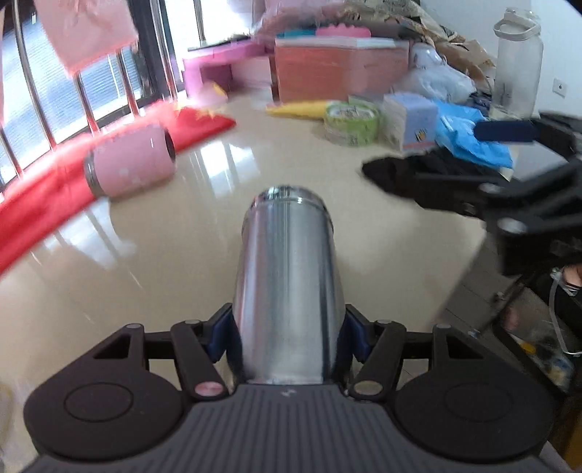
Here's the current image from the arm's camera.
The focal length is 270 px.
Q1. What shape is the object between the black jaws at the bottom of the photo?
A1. An upright cylinder

Q2. Looking at this photo, what's the depth of the pink cup @ column 129, row 166 in meters?
A2. 0.282

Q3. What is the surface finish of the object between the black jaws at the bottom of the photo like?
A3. Smooth, shiny and reflective

Q4. From where this photo was taken, how far away is the steel cup @ column 287, row 277 in meters?
A4. 0.117

Q5. which one closer to camera, pixel column 309, row 157 or pixel column 314, row 371?
A5. pixel column 314, row 371

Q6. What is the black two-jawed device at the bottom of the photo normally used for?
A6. It is used for gripping and holding objects.

